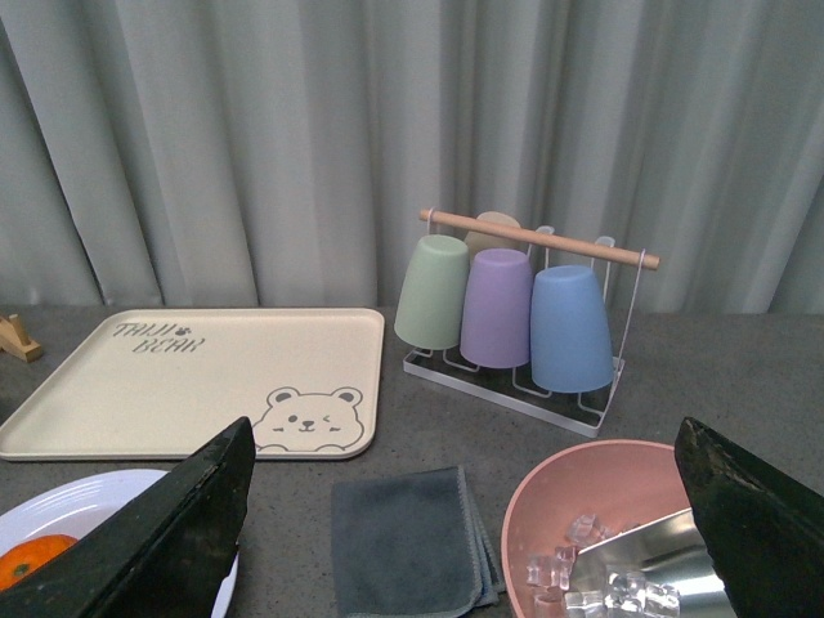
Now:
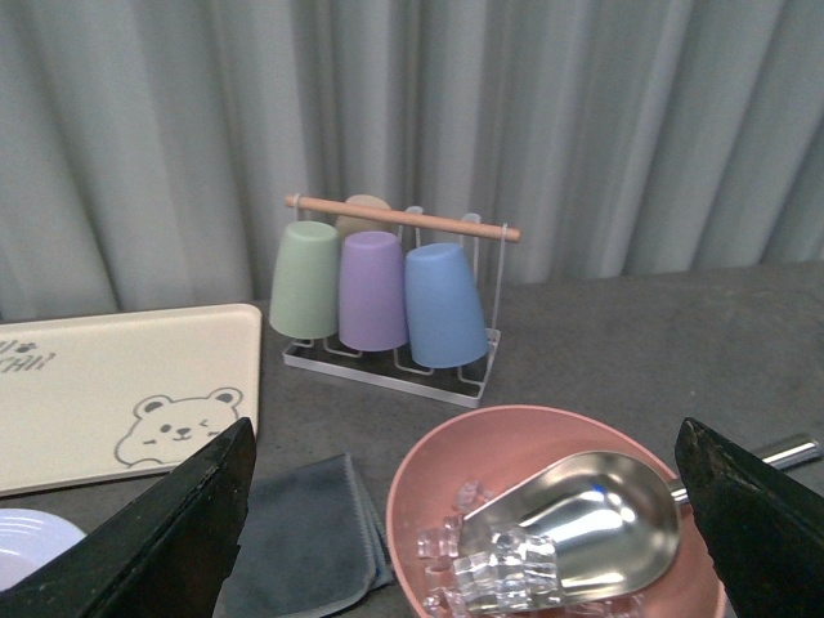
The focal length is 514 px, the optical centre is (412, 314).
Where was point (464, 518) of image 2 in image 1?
[578, 551]
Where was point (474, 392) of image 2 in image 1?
[593, 421]
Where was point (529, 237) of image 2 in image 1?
[665, 264]
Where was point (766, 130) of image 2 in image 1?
out of view
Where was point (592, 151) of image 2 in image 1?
[746, 175]
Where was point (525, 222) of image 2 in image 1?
[661, 248]
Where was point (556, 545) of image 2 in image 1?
[681, 598]
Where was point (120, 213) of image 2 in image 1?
[269, 217]
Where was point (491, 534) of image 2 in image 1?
[607, 574]
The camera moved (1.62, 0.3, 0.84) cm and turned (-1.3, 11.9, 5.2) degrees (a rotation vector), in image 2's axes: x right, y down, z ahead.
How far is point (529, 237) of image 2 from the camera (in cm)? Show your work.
Match in image 1: (665, 264)
Lens distortion: small
Without the rotation = (665, 264) rotated by (1.3, -11.9, -5.2) degrees = (538, 240)
Disparity in x = 538 − 529 = 9 px, too small to triangulate
Depth by eye ≈ 77.9 cm
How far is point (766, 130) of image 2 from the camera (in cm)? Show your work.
Match in image 1: out of view, so can't triangulate
Depth by eye ≈ 75.0 cm
